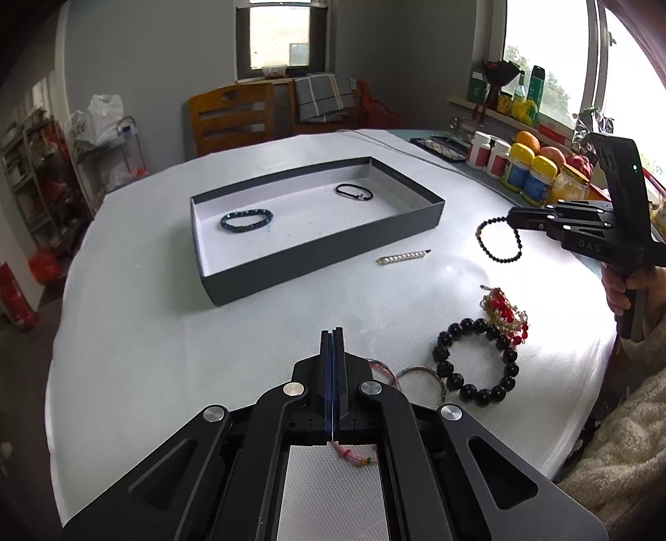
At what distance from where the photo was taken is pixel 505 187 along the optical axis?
462 mm

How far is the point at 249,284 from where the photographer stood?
0.738 feet

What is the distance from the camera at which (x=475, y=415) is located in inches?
6.12

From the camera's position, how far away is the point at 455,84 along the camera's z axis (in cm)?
82.3

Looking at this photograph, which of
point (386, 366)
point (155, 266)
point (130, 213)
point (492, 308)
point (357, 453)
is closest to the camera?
point (357, 453)

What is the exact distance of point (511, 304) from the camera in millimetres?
233

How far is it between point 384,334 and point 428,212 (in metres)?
0.166

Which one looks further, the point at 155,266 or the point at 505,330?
the point at 155,266

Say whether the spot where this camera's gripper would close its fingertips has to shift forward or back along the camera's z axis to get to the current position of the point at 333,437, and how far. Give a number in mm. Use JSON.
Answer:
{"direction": "back", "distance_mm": 68}

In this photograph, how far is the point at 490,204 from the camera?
391 mm

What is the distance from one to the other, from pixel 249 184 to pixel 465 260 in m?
0.298

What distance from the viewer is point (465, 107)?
844 mm

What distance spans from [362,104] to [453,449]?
4.515ft

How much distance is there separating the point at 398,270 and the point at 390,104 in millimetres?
1330

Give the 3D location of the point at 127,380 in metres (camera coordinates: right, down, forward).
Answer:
(-0.182, 0.094, 0.159)

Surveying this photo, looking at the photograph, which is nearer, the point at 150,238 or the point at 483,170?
the point at 150,238

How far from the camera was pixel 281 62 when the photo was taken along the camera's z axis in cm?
100.8

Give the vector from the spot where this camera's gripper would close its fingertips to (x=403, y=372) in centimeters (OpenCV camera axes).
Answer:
(5.5, 4.1, 5.4)

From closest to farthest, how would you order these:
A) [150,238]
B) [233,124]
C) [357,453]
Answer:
[357,453] < [150,238] < [233,124]

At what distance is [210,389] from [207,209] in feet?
0.795

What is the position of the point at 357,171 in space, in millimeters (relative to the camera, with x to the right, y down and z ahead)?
(41, -172, 401)

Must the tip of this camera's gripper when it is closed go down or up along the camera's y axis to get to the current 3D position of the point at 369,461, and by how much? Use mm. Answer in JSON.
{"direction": "down", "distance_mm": 88}

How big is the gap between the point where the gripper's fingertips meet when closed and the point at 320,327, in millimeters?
85

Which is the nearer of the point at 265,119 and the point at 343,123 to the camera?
the point at 265,119

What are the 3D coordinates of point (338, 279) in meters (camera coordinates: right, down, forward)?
(0.005, 0.004, 0.253)

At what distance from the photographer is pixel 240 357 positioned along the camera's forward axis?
7.49 inches

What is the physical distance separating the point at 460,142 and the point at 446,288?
0.706 meters
